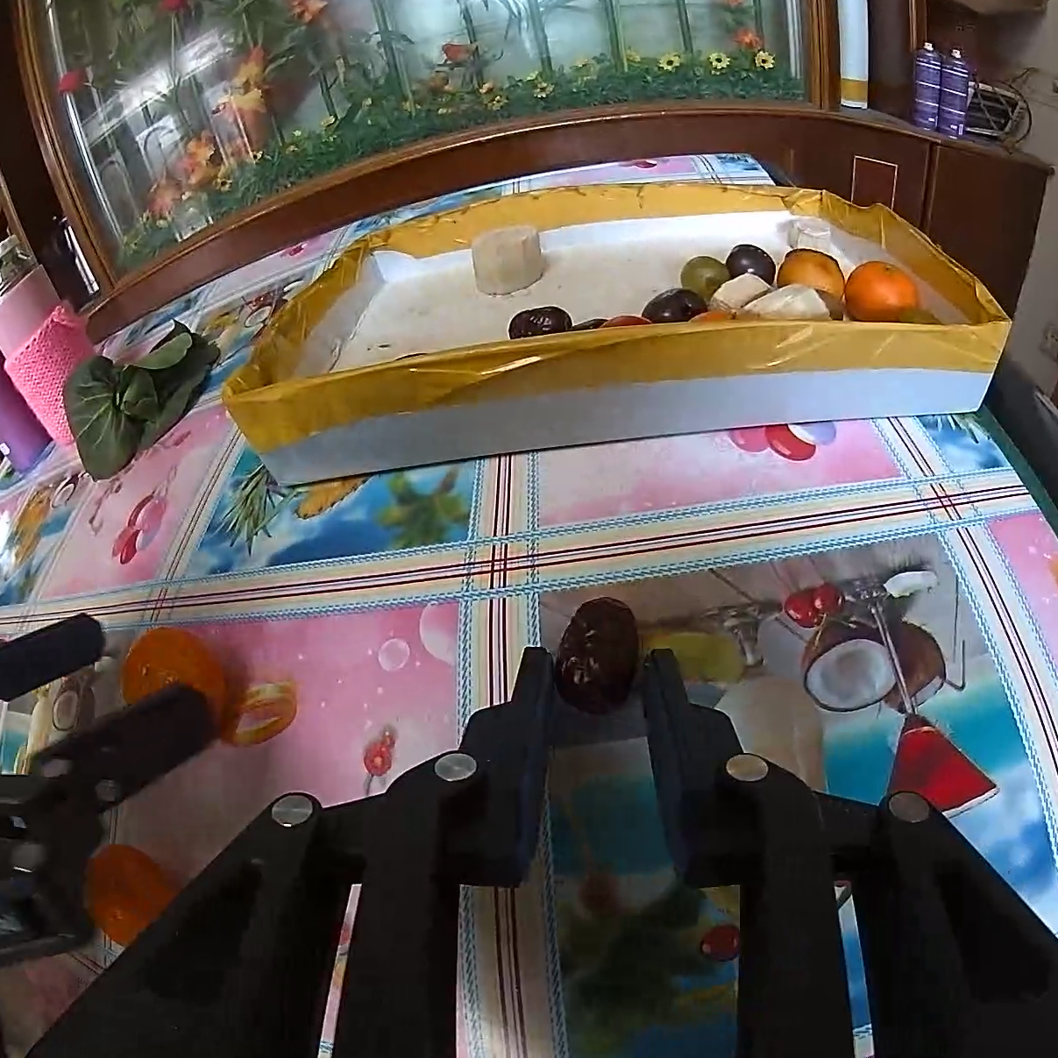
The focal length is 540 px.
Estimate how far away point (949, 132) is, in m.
0.73
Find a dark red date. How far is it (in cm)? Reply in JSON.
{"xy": [597, 653], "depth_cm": 11.8}
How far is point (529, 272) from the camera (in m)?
0.26
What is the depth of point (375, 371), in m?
0.15
